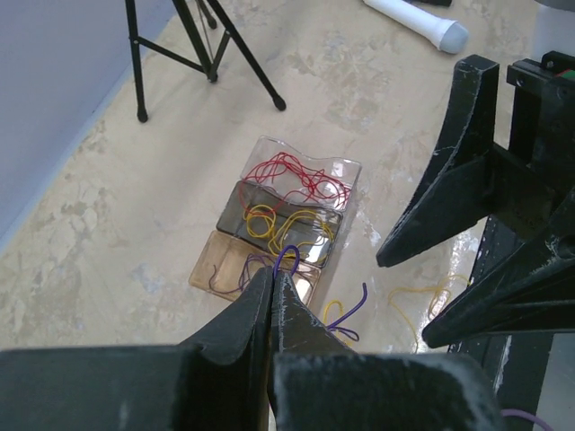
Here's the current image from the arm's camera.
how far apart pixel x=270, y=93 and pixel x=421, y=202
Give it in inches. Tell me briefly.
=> Going straight from pixel x=270, y=93 to pixel x=421, y=202 covers 18.0 in.
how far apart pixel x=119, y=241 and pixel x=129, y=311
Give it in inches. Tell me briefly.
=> Going straight from pixel x=119, y=241 to pixel x=129, y=311 covers 4.6 in.
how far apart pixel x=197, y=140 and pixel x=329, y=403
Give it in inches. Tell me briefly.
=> Going straight from pixel x=197, y=140 to pixel x=329, y=403 covers 24.9 in.
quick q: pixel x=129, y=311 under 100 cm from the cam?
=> yes
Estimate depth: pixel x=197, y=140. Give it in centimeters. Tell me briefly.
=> Seen from the camera, pixel x=197, y=140 lies at a depth of 62.0 cm.
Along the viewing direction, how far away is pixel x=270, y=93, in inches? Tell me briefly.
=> Pixel x=270, y=93 lies at roughly 23.2 in from the camera.
